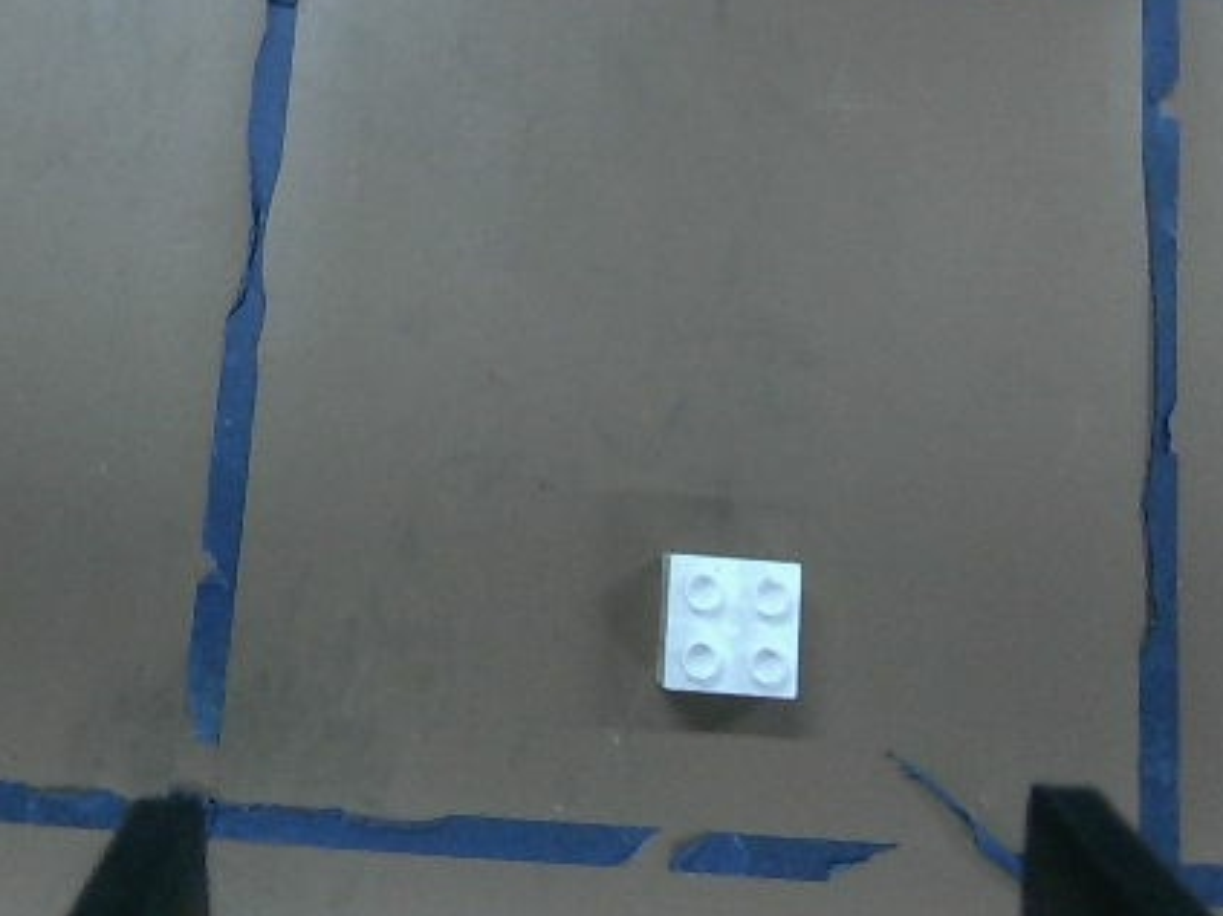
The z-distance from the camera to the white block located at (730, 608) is 31.8 centimeters.
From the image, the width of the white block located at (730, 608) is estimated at 3.2 centimeters.
